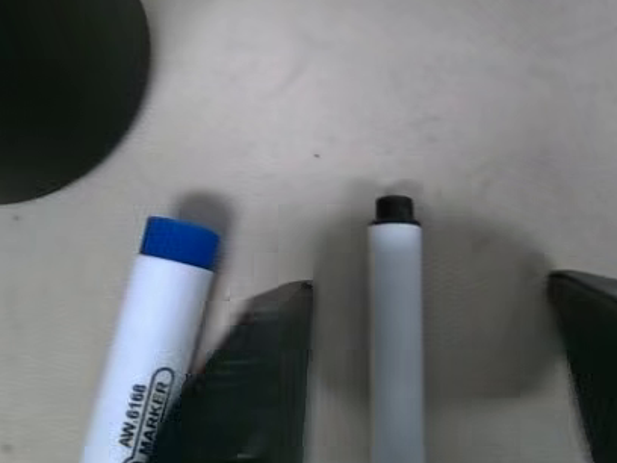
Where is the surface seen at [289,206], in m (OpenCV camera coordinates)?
(-0.004, -0.005, 0.120)

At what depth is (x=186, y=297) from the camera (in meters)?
0.110

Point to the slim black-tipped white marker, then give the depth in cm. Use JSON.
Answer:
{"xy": [399, 380], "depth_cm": 10.4}

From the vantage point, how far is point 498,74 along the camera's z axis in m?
0.117

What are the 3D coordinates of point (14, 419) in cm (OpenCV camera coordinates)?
(-5.7, 3.7, 12.3)

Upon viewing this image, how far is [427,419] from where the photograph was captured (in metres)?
0.106

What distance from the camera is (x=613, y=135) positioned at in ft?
0.362

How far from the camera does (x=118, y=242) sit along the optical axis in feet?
0.412

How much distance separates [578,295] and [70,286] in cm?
9.8

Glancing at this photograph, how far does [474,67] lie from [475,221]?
0.033 meters

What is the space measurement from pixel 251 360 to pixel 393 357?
0.037m

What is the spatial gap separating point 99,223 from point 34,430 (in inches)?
1.66

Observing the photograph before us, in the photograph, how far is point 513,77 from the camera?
0.117 m

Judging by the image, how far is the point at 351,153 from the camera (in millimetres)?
120

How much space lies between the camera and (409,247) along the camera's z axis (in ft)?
0.353
